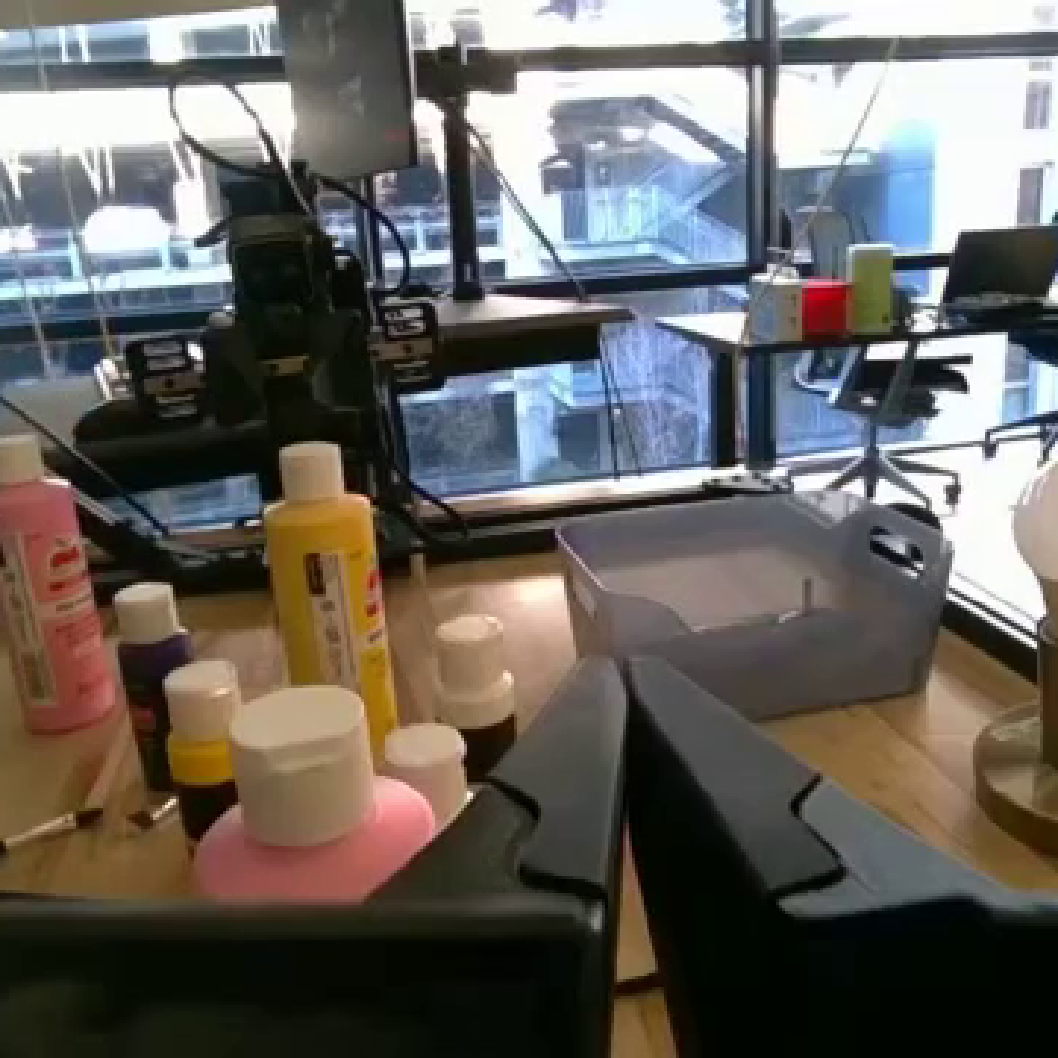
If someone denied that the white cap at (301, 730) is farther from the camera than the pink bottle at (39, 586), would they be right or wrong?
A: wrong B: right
B
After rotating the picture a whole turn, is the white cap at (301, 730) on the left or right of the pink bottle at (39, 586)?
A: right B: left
A
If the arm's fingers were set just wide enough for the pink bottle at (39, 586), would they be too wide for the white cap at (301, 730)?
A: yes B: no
A
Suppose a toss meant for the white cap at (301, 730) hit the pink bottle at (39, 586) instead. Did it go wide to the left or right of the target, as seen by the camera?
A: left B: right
A
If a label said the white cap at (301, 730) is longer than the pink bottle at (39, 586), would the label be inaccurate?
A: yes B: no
A
